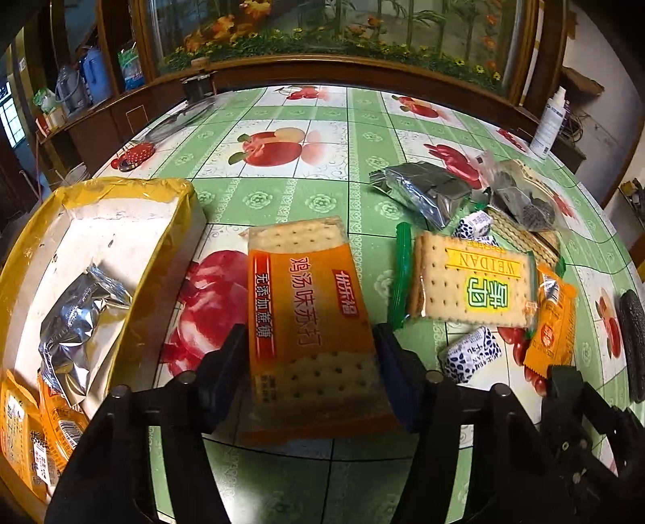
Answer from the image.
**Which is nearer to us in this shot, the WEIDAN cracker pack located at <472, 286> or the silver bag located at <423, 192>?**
the WEIDAN cracker pack

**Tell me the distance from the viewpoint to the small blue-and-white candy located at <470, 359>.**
9.8 cm

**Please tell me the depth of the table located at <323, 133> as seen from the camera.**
25.1 cm

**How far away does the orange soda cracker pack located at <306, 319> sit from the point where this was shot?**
10.9 cm

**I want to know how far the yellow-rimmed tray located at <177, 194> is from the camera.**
14.3 cm

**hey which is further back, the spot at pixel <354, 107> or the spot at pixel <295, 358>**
the spot at pixel <354, 107>

